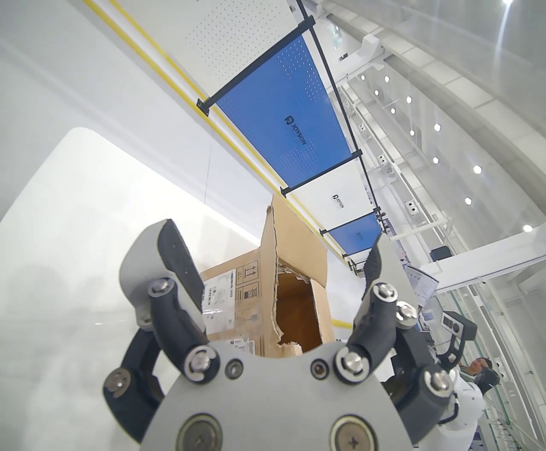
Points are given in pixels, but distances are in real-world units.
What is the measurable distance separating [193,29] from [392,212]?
26.282 feet

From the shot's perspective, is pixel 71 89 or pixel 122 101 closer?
pixel 71 89

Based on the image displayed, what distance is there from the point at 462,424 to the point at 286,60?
2241 millimetres

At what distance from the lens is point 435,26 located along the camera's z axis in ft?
20.891

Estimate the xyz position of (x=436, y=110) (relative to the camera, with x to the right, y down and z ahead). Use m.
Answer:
(5.961, -4.323, 7.290)

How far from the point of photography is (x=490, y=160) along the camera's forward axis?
5836 millimetres

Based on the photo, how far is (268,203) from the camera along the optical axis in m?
2.451

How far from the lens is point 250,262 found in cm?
35.5

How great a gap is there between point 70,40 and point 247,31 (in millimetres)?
1128

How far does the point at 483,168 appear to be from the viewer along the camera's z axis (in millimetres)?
6096

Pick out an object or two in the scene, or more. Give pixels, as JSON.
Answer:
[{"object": "box", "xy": [273, 295]}]

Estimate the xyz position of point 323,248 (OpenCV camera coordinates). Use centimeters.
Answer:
(13.9, 6.9, 61.1)

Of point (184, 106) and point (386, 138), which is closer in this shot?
point (184, 106)

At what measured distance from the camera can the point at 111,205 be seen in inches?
12.79

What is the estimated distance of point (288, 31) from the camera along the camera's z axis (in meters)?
1.494

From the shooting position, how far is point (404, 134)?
8349mm

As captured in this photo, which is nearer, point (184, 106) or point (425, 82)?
point (184, 106)

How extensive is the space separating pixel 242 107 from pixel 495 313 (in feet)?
29.950
